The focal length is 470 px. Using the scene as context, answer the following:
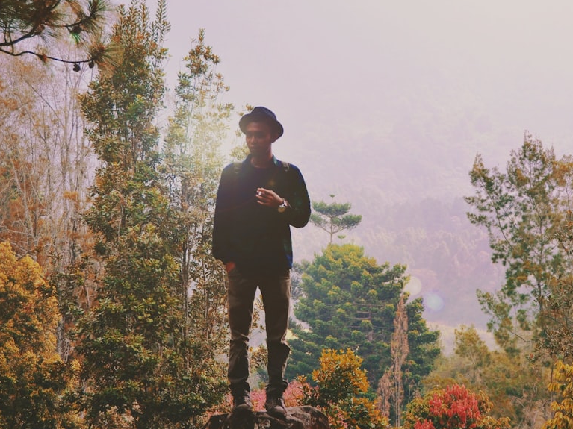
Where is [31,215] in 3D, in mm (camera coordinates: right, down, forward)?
(-11865, 60, 22410)

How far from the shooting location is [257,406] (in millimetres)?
7744

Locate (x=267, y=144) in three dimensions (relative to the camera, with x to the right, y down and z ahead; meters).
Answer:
(-0.16, -0.59, 3.95)

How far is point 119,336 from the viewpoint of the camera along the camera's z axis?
7.26m

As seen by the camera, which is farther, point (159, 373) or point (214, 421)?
point (159, 373)

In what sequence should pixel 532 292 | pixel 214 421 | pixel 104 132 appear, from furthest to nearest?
1. pixel 532 292
2. pixel 104 132
3. pixel 214 421

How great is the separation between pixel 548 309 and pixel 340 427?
7640mm

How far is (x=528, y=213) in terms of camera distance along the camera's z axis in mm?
17727

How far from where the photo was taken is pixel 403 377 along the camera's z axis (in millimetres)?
26117

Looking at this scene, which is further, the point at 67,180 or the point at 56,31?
the point at 67,180

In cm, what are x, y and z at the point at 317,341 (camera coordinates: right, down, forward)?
(188, 774, 2873)

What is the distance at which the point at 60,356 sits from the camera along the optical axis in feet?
48.8

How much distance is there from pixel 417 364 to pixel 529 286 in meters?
9.53

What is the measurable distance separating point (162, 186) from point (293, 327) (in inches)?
939

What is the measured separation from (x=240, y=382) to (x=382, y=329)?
26587 millimetres

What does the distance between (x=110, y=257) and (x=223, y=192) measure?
185 inches

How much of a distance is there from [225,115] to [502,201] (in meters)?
12.7

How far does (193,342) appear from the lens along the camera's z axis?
7.99m

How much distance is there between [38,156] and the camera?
21843 millimetres

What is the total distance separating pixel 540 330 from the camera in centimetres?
1637

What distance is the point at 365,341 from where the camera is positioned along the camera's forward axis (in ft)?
92.1

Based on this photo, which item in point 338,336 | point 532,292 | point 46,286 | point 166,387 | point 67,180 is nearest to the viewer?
point 166,387

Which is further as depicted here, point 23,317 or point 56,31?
point 23,317
